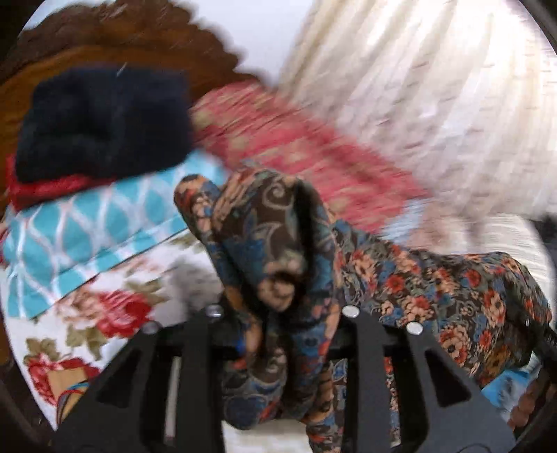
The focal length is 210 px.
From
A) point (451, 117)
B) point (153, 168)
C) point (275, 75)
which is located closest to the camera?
point (153, 168)

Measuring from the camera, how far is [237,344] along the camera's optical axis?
6.7 cm

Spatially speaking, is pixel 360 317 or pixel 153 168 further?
pixel 153 168

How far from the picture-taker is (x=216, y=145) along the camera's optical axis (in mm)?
605

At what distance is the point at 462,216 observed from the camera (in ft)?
2.863

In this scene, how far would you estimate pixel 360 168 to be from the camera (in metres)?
0.803

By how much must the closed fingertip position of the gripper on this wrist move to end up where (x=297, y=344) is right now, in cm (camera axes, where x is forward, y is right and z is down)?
(-6.4, 0.6, 0.7)

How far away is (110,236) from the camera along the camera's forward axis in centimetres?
33.2

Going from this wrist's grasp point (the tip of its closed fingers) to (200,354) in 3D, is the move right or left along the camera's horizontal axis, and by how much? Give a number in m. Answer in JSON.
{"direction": "left", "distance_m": 0.025}

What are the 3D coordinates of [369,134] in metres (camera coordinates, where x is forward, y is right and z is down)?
(0.997, 0.467, -0.469)

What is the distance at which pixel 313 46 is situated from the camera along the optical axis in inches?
35.19

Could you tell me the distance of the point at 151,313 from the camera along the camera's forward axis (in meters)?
0.301

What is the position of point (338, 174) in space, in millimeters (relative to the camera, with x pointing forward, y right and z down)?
(686, 192, -164)

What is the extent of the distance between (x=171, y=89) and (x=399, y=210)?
0.798 m

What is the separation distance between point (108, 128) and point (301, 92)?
105.9 cm

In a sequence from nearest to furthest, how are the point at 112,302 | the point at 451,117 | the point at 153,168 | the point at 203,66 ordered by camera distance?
the point at 112,302, the point at 153,168, the point at 203,66, the point at 451,117

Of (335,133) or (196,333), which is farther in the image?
(335,133)

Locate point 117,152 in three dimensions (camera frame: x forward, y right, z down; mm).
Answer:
(331, -336, -145)

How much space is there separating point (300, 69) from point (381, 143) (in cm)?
62.2

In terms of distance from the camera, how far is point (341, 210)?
566 millimetres

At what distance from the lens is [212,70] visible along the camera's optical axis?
60.6 centimetres

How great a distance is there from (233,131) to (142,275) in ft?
1.604

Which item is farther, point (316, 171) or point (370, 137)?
point (370, 137)

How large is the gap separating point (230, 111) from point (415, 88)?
35.59 inches

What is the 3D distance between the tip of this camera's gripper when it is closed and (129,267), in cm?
38.0

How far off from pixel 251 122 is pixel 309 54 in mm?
727

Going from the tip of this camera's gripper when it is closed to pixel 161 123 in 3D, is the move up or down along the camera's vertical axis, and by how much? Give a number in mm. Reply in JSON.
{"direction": "up", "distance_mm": 256}
